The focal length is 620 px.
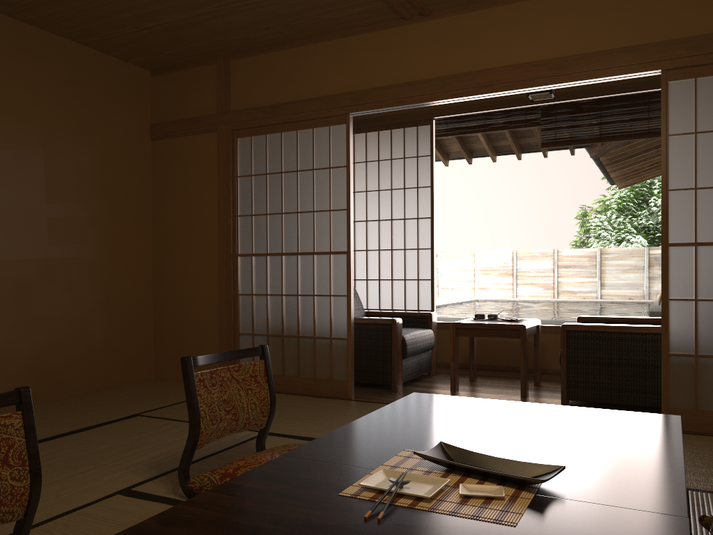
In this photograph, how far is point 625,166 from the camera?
316 inches

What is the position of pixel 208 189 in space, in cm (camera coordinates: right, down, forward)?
(-113, -69, 473)

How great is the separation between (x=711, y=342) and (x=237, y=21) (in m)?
5.28

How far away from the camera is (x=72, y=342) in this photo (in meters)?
4.33

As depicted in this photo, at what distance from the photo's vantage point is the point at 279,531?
1.21 meters

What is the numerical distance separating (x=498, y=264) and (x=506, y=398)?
762 cm

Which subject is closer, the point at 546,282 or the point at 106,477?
the point at 106,477

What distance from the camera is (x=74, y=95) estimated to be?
4.35m

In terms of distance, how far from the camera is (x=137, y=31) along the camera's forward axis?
4173 millimetres

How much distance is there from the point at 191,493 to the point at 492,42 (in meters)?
3.00

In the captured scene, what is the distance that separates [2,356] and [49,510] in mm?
2002

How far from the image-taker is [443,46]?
3.87 metres

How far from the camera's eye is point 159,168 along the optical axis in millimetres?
4955

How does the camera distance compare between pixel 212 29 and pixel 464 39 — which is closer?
pixel 464 39

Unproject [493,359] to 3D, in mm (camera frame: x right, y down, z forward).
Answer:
(1207, 705, 5445)

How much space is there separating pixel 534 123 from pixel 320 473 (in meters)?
4.49

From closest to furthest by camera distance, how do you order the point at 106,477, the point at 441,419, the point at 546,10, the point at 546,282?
the point at 441,419
the point at 106,477
the point at 546,10
the point at 546,282

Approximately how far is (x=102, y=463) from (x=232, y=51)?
308 cm

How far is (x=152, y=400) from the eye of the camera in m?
4.23

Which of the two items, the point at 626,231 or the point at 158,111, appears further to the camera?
the point at 626,231

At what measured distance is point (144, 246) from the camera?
16.2 feet

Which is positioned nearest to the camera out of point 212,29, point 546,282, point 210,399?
point 210,399

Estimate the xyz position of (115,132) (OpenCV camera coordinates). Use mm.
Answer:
(-1824, -1112, 4667)
